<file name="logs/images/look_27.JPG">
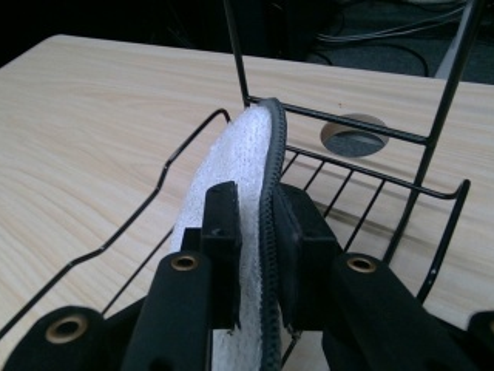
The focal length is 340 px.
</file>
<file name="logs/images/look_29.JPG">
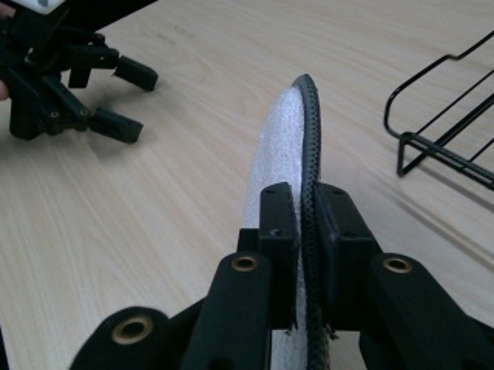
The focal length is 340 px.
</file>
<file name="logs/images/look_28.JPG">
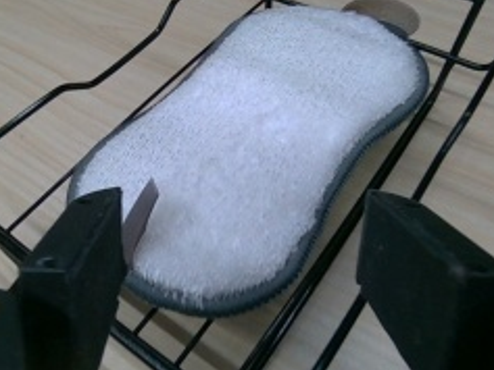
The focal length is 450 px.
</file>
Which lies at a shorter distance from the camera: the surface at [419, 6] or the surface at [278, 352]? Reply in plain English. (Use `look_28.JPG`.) That's the surface at [278, 352].
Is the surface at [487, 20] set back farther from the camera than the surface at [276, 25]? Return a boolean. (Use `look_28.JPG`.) True
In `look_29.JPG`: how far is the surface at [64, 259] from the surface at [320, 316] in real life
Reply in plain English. I'd say 23.1 cm.
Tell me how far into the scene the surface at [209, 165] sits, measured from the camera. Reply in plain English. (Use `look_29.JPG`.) It's 27.8 cm away.
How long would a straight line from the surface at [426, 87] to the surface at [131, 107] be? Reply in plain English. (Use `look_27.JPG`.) 27.1 cm
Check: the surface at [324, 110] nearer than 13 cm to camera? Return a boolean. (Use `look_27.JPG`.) False
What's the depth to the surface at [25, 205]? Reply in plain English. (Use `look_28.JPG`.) The camera is 21.6 cm from the surface at [25, 205].
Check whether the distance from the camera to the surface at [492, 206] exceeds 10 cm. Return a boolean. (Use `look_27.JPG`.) True
